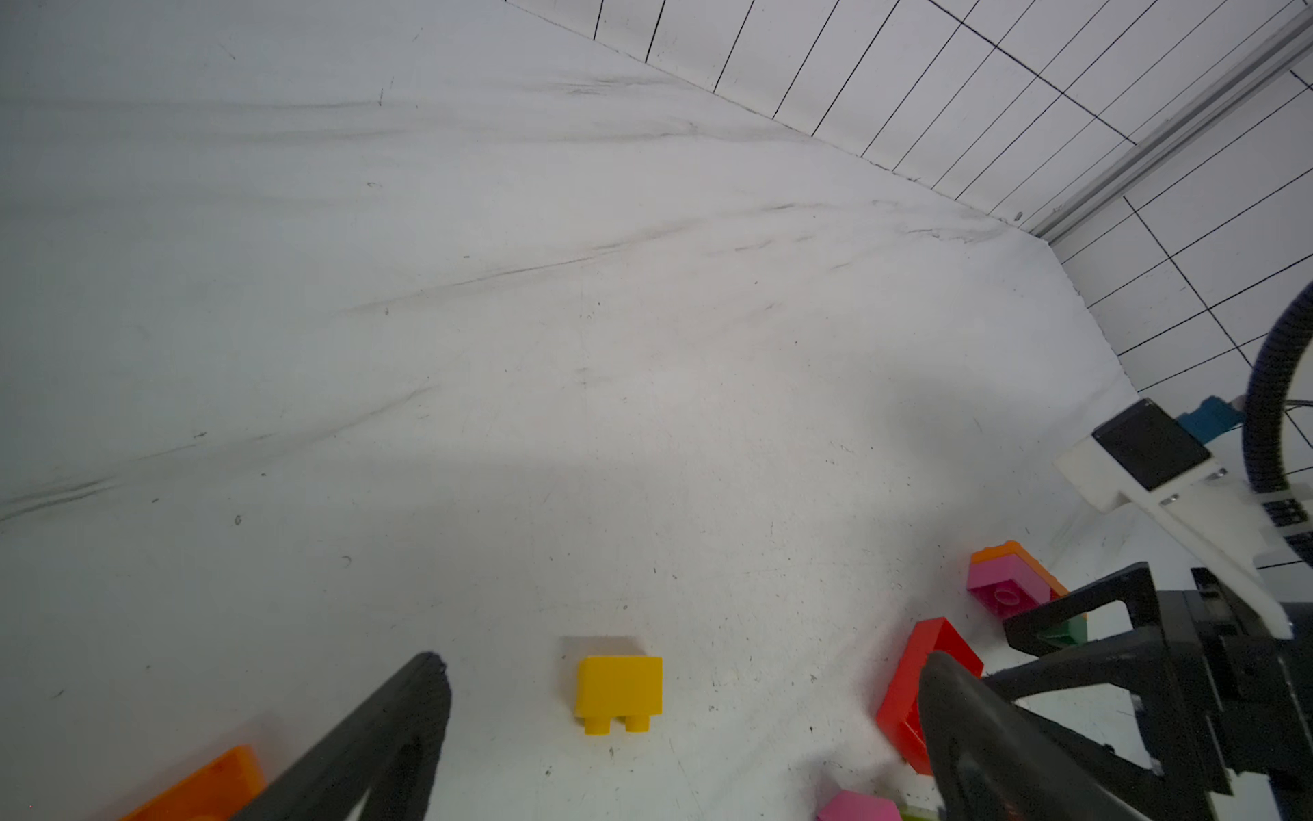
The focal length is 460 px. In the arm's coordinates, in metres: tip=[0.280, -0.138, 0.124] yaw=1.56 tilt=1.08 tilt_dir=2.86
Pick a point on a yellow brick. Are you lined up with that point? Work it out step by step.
Yellow brick: at (619, 689)
Where the gripper would land, going straight down: (555, 693)
Error right in the image ≈ 0.021 m
Error up in the image ≈ 0.001 m
Image right, in the arm's axes = (cos(yaw), sin(yaw)) = (cos(1.56), sin(1.56)) = (0.011, 1.000)
Image up, in the arm's axes = (-sin(yaw), cos(yaw)) = (-1.000, 0.011)
Move = error right × image right + error up × image up = 0.021 × (0.011, 1.000) + 0.001 × (-1.000, 0.011) = (-0.001, 0.021) m
Goal = tip + move = (0.280, -0.138) + (-0.001, 0.021) = (0.279, -0.117) m
Length of the move = √((-0.001)² + 0.021²) = 0.021 m
Lined up (within 0.02 m)? 0.021 ≥ 0.02, so no
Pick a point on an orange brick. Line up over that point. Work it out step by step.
Orange brick: at (207, 785)
Where the gripper would land, going straight down: (555, 693)
Error right in the image ≈ -0.095 m
Error up in the image ≈ -0.021 m
Image right, in the arm's axes = (cos(yaw), sin(yaw)) = (cos(1.56), sin(1.56)) = (0.011, 1.000)
Image up, in the arm's axes = (-sin(yaw), cos(yaw)) = (-1.000, 0.011)
Move = error right × image right + error up × image up = -0.095 × (0.011, 1.000) + (-0.021) × (-1.000, 0.011) = (0.020, -0.095) m
Goal = tip + move = (0.280, -0.138) + (0.020, -0.095) = (0.300, -0.233) m
Length of the move = √(0.020² + (-0.095)²) = 0.097 m
Lined up before the move (within 0.02 m)? 0.097 ≥ 0.02, so no
